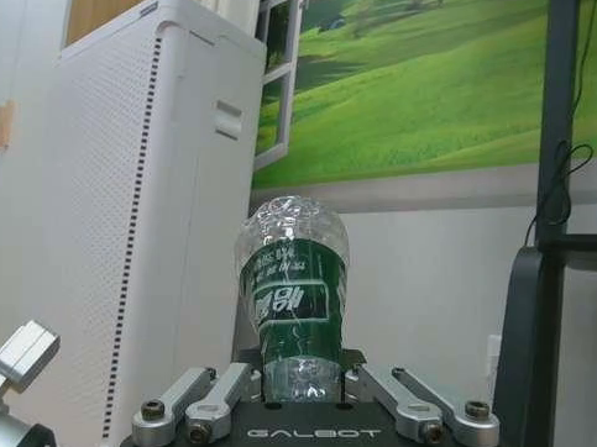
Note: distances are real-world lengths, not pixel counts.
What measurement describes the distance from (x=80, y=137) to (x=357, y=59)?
732 mm

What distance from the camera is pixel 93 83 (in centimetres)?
113.2

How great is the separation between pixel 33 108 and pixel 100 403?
3.327ft

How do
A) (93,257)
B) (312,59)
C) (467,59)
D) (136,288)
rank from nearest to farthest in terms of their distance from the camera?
1. (136,288)
2. (93,257)
3. (467,59)
4. (312,59)

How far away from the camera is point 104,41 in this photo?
3.701 feet

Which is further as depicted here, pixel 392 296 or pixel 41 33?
pixel 41 33

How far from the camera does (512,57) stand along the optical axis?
104.1 centimetres

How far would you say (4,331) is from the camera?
135.2 cm

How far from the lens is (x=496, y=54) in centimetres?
106.4

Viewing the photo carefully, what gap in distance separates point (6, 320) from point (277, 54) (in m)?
1.145

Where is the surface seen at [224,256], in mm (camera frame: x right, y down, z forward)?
(-166, 74, 1071)

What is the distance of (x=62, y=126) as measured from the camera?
121.7 centimetres

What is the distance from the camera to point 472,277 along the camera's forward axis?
3.323 ft

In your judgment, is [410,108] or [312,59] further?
[312,59]

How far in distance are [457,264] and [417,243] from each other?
0.350ft

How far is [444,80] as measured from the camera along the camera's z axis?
44.68 inches

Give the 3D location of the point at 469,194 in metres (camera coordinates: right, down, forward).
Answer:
(0.361, -0.060, 1.049)
